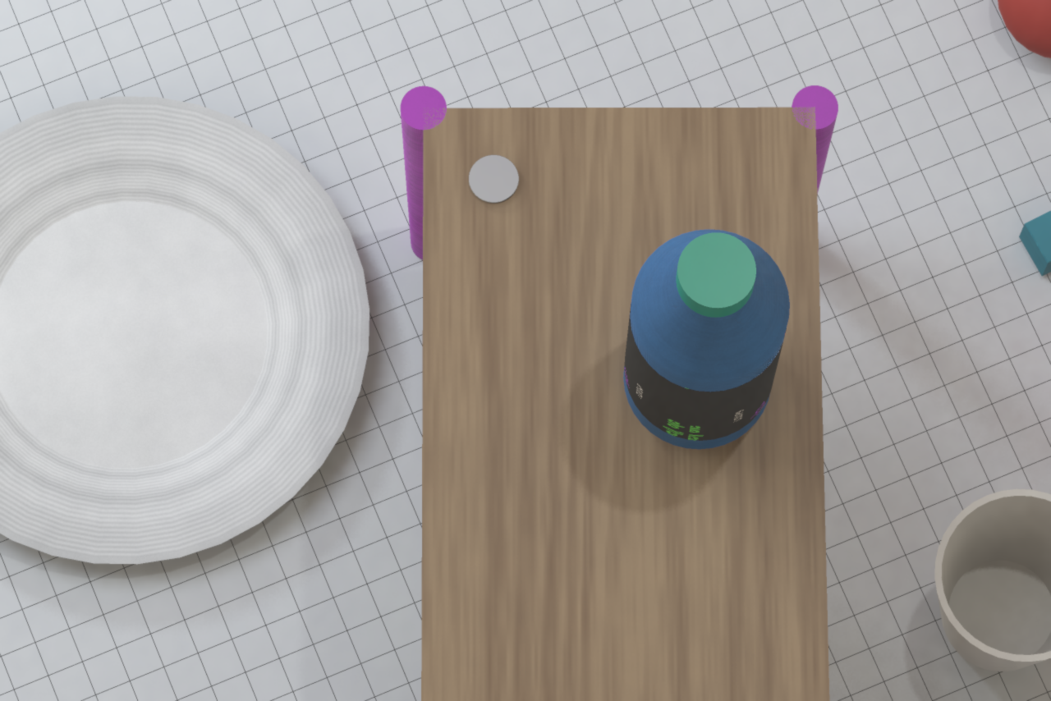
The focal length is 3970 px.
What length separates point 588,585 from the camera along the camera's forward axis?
163.7cm

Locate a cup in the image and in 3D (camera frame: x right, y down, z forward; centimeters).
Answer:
[998,580], at (21.8, 10.6, 183.3)

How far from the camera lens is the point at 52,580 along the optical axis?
1.83 meters

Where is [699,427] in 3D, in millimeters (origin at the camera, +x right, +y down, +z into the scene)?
(71, 31, 1617)

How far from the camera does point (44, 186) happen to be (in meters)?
1.88

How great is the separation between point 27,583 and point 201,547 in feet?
0.28

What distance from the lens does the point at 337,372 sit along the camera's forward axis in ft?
6.06

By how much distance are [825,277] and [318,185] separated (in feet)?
0.80

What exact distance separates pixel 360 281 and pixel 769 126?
25.4 centimetres

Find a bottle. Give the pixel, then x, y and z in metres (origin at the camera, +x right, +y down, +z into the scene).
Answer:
[704,338], at (0.069, -0.005, 1.532)

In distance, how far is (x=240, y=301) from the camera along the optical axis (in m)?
1.87

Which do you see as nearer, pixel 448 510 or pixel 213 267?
pixel 448 510

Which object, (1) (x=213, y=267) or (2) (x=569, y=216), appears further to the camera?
(1) (x=213, y=267)

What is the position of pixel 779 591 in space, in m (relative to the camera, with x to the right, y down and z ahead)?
(0.105, 0.099, 1.636)

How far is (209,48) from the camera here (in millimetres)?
1905

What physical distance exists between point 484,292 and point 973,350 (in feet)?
0.99

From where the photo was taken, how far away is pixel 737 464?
1.65 metres

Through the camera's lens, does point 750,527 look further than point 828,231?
No

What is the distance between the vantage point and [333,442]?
1836mm
